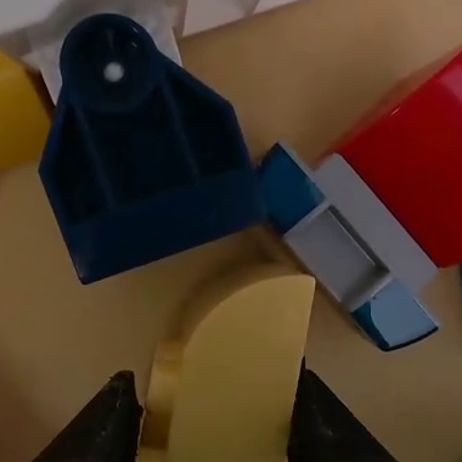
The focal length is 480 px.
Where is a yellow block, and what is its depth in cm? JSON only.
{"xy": [237, 406], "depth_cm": 7.9}
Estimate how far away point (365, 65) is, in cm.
11.0
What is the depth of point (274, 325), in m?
0.079
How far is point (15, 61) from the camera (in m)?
0.084
